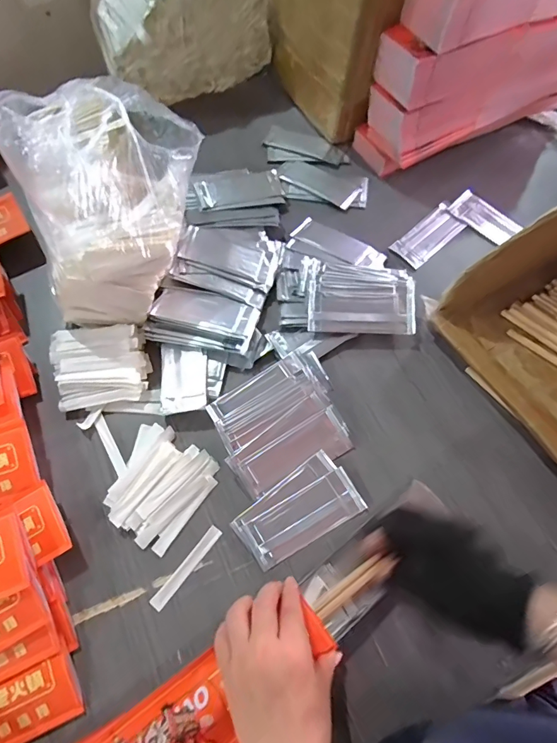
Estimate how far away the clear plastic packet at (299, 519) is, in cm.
42.4
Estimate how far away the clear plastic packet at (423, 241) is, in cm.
56.3
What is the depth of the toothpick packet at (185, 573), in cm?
41.5
